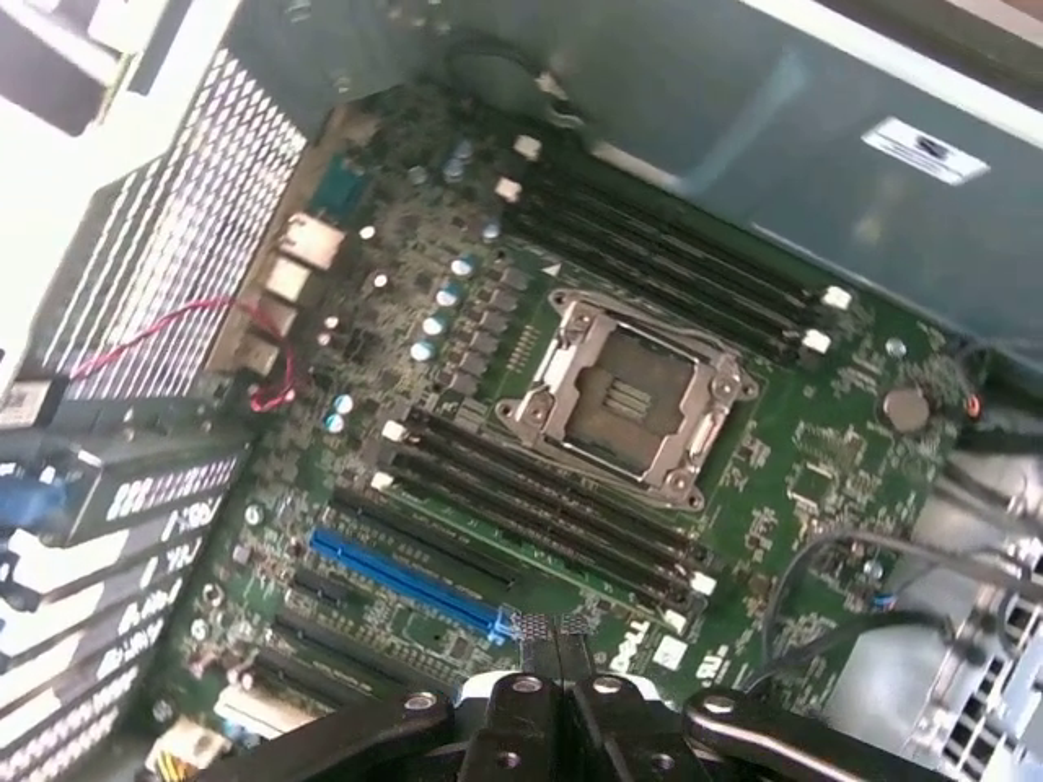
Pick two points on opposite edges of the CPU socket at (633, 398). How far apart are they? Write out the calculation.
Real size ≈ 8.4 cm
Endpoints: (546, 356), (716, 439)
Apparent size = √((716 − 546)² + (439 − 356)²) = 189 px
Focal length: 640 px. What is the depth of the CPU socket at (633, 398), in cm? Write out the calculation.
Depth = focal length × real size ÷ apparent size = 640 × 8.4 ÷ 189 = 28.4 cm
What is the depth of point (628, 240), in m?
0.290
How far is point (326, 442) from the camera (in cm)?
29.3
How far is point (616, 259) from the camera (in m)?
0.291
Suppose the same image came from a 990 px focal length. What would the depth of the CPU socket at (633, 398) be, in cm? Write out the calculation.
Depth = focal length × real size ÷ apparent size = 990 × 8.4 ÷ 189 = 44.0 cm
